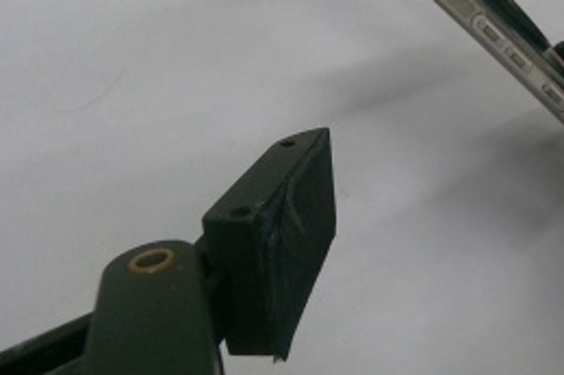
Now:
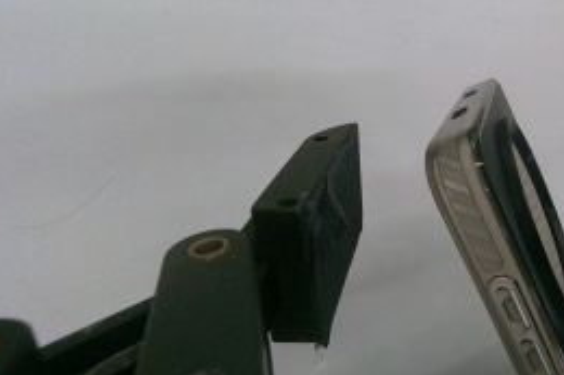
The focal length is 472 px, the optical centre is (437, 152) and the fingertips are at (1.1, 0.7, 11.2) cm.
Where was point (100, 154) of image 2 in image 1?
[111, 50]
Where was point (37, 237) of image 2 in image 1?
[76, 119]
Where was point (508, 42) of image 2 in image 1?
out of view
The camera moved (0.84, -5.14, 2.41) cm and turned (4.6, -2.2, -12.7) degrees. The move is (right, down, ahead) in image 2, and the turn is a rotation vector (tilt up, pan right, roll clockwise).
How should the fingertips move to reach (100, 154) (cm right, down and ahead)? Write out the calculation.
In image 1: (111, 50)
Lens distortion: small
With the camera's turn undone = (111, 50) rotated by (-4.6, 2.2, 12.7) degrees = (168, 27)
Disparity in y = 27 - 154 = -127 px
Pixels from centre = 27 - 152 = -125 px
Depth = (focal length * move down - pixels from centre * move ahead) / disparity = (472 * (-5.14) - (-125) * 2.41) / (-127) = (-2426.08 - (-301.25)) / (-127) = -2124.83 / (-127) = 16.7 cm
Right of the camera ≈ -12.1 cm
Down from the camera ≈ 0.1 cm
Offset = (right, down, depth) - fingertips = (-12.1, 0.1, 16.7) - (1.1, 0.7, 11.2) = (-13.2, -0.6, 5.5) cm
Between the fingers? no
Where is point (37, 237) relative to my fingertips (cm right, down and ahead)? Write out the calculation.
In image 1: (76, 119)
Lens distortion: small
With the camera's turn undone = (76, 119) rotated by (-4.6, 2.2, 12.7) degrees = (118, 83)
Disparity in y = 83 - 237 = -154 px
Pixels from centre = 83 - 152 = -69 px
Depth = (focal length * move down - pixels from centre * move ahead) / disparity = (472 * (-5.14) - (-69) * 2.41) / (-154) = (-2426.08 - (-166.29)) / (-154) = -2259.79 / (-154) = 14.7 cm
Right of the camera ≈ -12.6 cm
Down from the camera ≈ 2.7 cm
Offset = (right, down, depth) - fingertips = (-12.6, 2.7, 14.7) - (1.1, 0.7, 11.2) = (-13.7, 2.0, 3.5) cm
Between the fingers? no
